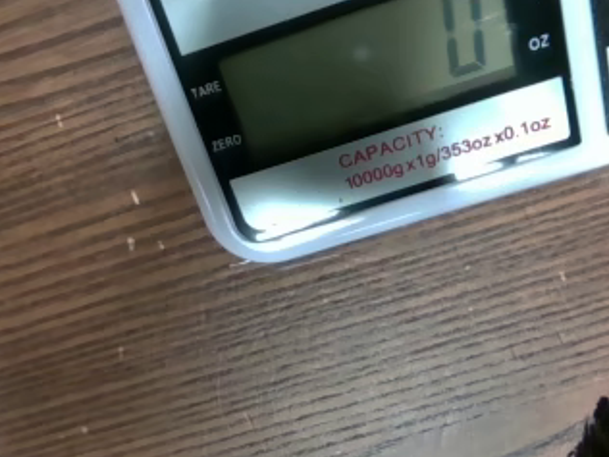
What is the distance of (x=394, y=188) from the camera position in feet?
0.401

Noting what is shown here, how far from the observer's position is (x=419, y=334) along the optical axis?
5.84 inches

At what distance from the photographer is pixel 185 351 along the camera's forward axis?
0.490 feet

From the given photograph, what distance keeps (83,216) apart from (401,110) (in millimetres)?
74

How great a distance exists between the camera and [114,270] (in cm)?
14.3

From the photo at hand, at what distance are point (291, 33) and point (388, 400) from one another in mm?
90

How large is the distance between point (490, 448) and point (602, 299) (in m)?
0.046

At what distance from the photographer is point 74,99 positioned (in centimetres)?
13.2

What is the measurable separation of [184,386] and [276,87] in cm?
7.8

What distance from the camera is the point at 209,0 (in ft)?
0.354

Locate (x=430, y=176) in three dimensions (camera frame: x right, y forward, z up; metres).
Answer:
(0.024, 0.122, 0.010)

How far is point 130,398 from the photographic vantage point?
0.501ft

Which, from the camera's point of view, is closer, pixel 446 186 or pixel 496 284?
pixel 446 186

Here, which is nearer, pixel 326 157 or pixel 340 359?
pixel 326 157

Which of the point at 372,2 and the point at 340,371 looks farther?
the point at 340,371

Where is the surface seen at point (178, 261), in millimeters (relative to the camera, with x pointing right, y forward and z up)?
(-29, 143, -7)

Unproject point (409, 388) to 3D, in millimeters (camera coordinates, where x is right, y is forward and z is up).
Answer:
(25, 152, -39)

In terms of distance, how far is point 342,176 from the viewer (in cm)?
12.1

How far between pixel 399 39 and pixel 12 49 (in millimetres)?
80

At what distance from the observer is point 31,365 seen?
150 millimetres

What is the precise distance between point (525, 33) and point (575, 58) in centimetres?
1.1
